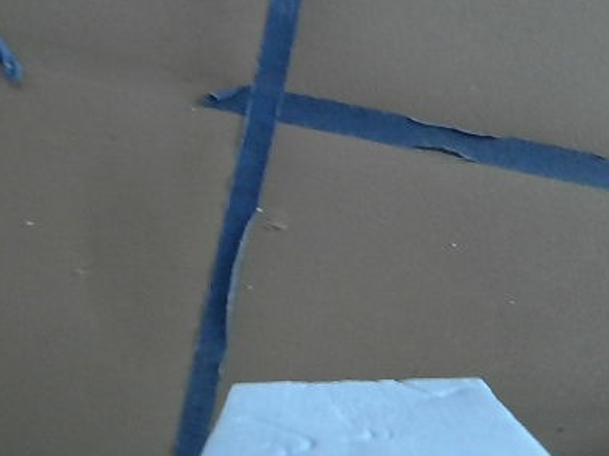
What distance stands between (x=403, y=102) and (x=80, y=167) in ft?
0.340

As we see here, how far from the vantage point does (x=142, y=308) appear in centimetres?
22.7

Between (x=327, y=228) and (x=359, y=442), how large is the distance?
12.7 cm

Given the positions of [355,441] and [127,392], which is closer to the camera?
[355,441]

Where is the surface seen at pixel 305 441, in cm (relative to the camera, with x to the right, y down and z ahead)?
(0.0, 3.0, 10.1)

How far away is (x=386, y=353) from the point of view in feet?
0.732

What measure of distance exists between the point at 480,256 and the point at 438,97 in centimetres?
5.1

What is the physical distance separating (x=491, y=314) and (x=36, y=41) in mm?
166

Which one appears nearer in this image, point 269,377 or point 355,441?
point 355,441

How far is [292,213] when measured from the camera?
0.737ft

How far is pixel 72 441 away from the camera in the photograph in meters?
0.228

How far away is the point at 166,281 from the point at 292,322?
0.042 metres

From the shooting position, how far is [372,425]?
107mm

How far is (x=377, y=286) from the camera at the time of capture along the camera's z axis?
8.78 inches

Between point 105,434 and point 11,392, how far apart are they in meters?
0.033

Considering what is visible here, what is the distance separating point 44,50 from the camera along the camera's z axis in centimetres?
22.9

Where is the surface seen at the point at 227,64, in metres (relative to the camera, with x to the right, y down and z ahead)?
(-0.024, -0.051, 0.226)

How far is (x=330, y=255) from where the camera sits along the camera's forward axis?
0.224 meters

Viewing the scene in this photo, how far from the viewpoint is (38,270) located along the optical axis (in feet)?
0.751

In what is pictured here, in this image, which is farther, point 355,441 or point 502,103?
point 502,103

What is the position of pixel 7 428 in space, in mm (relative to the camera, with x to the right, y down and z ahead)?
(-94, 63, 229)
